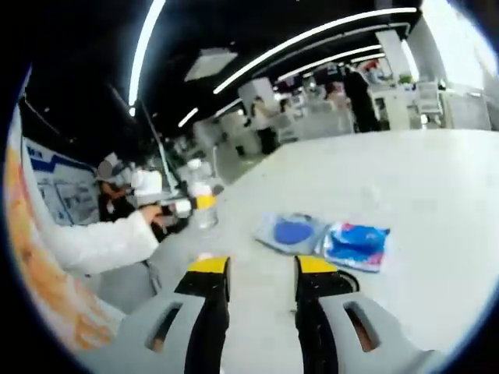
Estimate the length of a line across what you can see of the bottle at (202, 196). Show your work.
True size ≈ 17.0 cm
Endpoints: (197, 159), (207, 228)
Size in the image = √((207 − 197)² + (228 − 159)²) = 70 px
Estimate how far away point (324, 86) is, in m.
2.660
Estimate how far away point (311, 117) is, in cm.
110.3
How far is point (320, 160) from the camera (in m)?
0.724
